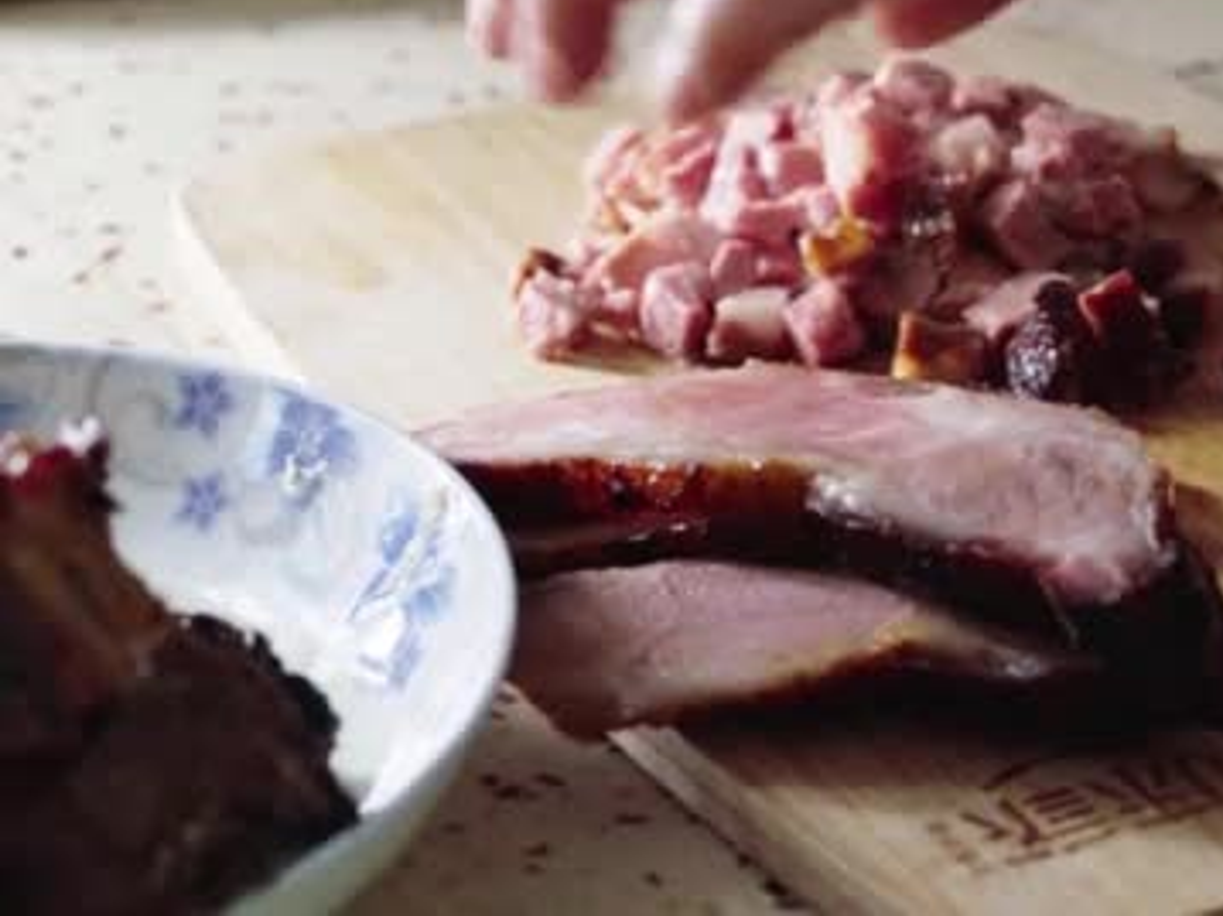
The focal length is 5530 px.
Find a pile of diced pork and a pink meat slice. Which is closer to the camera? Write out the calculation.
Pile of diced pork: at (893, 237), depth ≈ 104.8 cm
Pink meat slice: at (876, 459), depth ≈ 91.7 cm
Depths: 91.7 < 104.8
Closer to the camera: pink meat slice
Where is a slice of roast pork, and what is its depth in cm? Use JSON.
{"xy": [872, 500], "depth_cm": 90.5}
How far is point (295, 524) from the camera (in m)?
0.907
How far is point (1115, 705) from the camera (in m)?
0.881
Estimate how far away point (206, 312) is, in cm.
107.5
